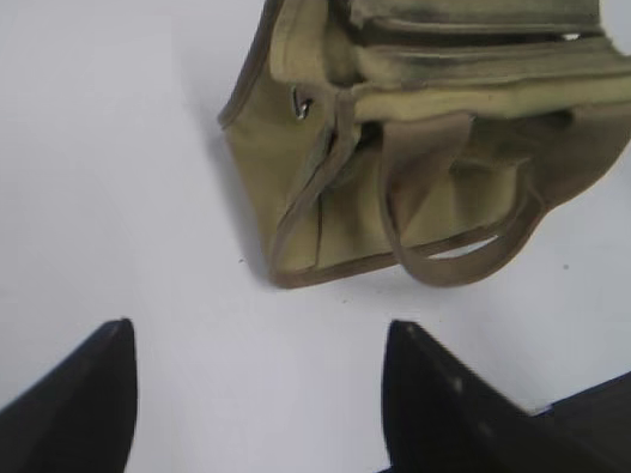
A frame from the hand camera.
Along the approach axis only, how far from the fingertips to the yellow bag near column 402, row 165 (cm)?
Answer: About 14.9 centimetres, forward only.
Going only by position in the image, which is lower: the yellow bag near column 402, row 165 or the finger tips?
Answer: The finger tips are lower in the image.
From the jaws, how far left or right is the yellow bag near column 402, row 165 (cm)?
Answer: 6.4 centimetres to the right, roughly.
